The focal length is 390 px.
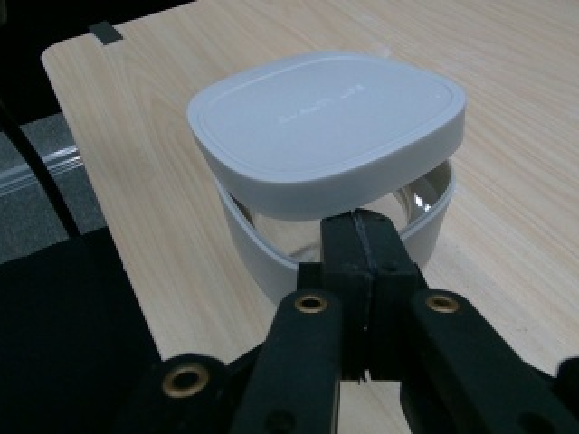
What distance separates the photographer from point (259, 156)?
0.316ft

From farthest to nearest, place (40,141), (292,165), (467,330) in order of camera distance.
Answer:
(40,141) > (292,165) > (467,330)

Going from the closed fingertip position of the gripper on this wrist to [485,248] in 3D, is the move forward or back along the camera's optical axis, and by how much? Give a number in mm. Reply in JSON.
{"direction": "forward", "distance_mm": 113}

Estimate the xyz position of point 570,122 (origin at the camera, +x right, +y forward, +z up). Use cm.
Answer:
(21.4, 28.3, 7.2)

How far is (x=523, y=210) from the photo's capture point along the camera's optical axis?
238 mm

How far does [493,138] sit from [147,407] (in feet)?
0.964

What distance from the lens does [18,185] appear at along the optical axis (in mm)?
1162

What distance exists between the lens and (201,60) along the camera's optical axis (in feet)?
1.214

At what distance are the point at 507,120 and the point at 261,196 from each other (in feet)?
0.885

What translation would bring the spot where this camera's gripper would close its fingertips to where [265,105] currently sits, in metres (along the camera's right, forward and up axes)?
(-0.024, 0.007, 0.040)

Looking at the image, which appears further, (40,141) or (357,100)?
(40,141)

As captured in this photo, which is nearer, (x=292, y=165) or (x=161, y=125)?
(x=292, y=165)

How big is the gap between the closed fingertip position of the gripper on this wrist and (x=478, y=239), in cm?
15.1

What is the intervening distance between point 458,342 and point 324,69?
10.4 centimetres

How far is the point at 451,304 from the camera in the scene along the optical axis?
0.229 feet

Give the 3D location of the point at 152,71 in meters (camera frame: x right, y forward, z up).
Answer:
(-0.123, 0.364, 0.132)

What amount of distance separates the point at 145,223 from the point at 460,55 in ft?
0.996

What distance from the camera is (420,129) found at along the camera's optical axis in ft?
0.305

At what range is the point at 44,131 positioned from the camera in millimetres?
1274

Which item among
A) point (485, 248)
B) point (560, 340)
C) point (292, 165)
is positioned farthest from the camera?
point (485, 248)

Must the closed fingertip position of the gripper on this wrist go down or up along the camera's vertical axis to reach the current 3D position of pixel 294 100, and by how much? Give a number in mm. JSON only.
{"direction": "up", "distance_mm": 42}

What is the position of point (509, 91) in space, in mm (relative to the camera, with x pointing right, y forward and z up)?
(182, 311, 104)

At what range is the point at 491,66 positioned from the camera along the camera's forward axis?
1.094 ft

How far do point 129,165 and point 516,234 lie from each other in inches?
10.40

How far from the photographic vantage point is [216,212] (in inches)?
10.15

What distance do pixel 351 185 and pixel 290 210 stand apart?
0.054 ft

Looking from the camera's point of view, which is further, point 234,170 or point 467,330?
point 234,170
